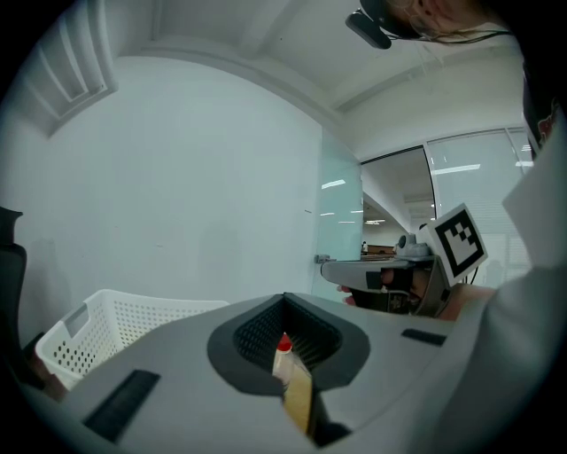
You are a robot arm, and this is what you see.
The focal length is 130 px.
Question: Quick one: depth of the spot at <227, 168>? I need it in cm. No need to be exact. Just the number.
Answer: 80

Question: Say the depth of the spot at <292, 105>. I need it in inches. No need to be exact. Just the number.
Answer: 44

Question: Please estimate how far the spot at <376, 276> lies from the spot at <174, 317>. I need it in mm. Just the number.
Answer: 456

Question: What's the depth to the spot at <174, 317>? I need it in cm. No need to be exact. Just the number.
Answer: 26

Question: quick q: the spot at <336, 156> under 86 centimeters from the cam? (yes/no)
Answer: No.

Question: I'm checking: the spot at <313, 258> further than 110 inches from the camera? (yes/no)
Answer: No.

